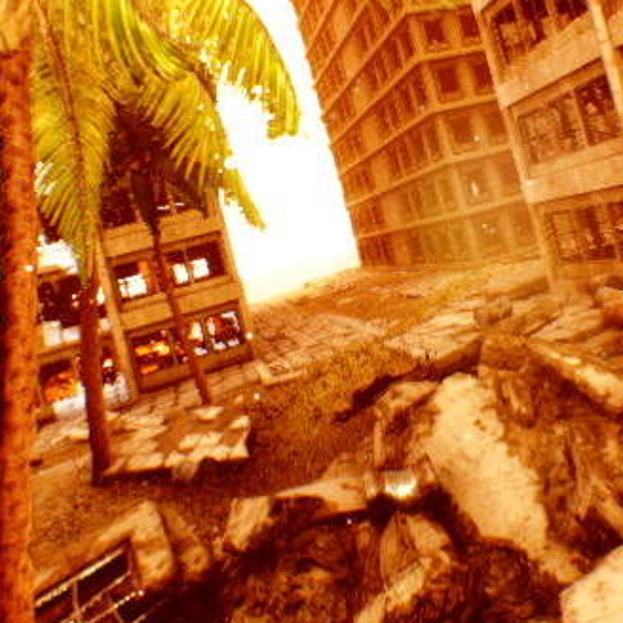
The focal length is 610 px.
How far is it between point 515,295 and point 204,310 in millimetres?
13364

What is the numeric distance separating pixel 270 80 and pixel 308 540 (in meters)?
5.31

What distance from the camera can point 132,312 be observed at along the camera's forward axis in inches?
1013

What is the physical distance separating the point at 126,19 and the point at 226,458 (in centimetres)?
1148

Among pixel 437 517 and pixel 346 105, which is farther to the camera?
pixel 346 105

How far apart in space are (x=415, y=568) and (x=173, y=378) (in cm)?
2147

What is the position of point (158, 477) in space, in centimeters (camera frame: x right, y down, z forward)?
(-311, 334, 1410)

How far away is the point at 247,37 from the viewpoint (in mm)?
4543

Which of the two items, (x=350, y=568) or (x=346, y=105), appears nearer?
(x=350, y=568)

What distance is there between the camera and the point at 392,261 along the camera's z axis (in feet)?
160

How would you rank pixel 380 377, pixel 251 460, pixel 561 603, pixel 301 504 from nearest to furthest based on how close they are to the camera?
pixel 561 603 → pixel 301 504 → pixel 380 377 → pixel 251 460

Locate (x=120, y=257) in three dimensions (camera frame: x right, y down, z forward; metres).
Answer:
(-7.58, -2.41, 25.62)

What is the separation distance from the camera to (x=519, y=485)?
6911 mm

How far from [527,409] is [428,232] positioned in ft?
110

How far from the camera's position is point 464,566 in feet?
19.2

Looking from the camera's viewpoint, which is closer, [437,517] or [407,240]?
[437,517]

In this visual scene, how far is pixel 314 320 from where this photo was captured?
112 feet

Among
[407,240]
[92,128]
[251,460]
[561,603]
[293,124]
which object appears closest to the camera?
[293,124]

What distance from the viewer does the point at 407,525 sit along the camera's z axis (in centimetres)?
684

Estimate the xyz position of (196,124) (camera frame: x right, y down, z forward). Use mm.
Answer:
(-1045, -1757, 5559)

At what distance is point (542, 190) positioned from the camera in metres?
16.6

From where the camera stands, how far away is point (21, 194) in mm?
4702

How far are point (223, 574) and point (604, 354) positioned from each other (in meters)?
5.59
